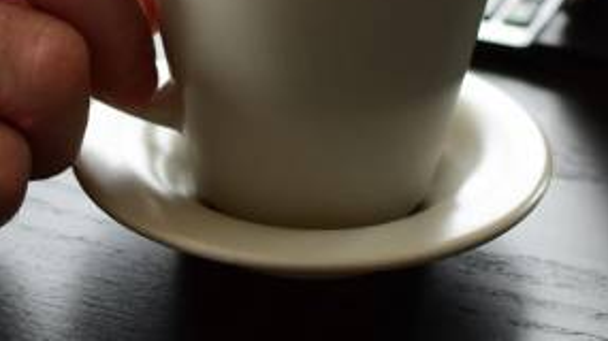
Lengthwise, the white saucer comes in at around 0.124 m.
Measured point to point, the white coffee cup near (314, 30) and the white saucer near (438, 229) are 0.068 m apart.
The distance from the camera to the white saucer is 0.606 m.
